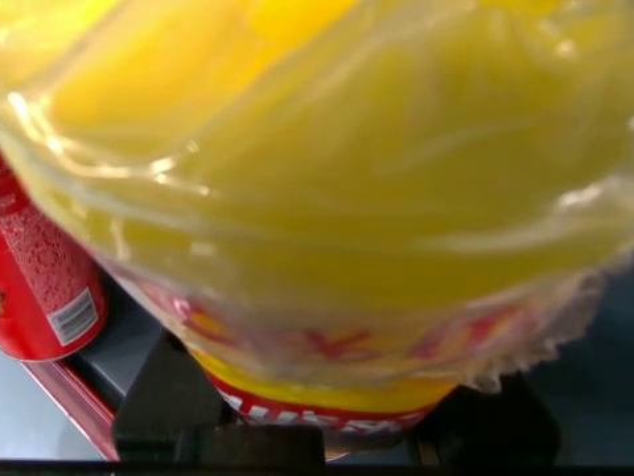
From the camera, how far is pixel (11, 257)?
Options: 112 mm | 161 mm | 232 mm
161 mm
For this image, determine the depth of pixel (1, 246).
Options: 155 mm | 336 mm
155 mm
Tell me if pixel (110, 333) is nearer to the camera than 150 mm.
Options: No | Yes
No
